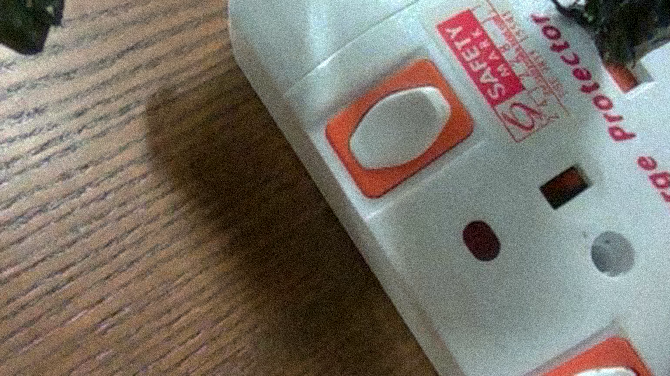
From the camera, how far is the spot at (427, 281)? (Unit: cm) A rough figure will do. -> 10
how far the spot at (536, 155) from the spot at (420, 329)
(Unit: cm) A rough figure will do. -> 4
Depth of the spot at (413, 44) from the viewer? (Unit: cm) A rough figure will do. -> 10
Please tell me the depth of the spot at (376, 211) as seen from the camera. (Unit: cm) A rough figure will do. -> 10
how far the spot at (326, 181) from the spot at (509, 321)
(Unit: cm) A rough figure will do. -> 4
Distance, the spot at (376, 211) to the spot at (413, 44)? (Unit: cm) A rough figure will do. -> 3
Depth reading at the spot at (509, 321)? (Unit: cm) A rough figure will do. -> 9
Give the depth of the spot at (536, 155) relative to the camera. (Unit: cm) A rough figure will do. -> 10
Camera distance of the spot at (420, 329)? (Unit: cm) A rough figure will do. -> 10
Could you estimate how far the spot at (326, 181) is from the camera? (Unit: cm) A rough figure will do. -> 11
